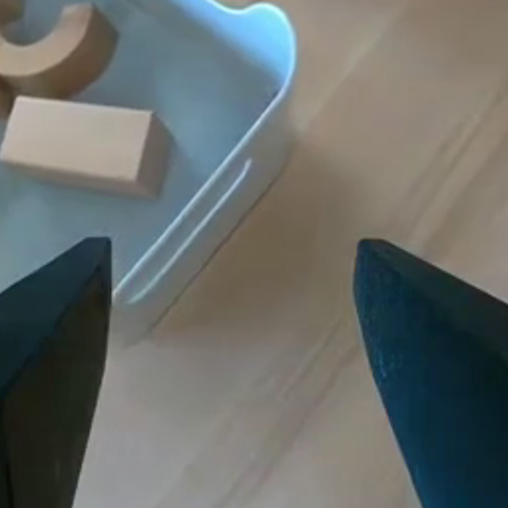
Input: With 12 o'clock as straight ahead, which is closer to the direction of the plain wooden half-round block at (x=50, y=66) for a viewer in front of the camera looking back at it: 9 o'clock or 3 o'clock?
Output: 3 o'clock
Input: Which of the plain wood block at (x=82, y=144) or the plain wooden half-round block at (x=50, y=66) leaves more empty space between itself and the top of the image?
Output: the plain wood block
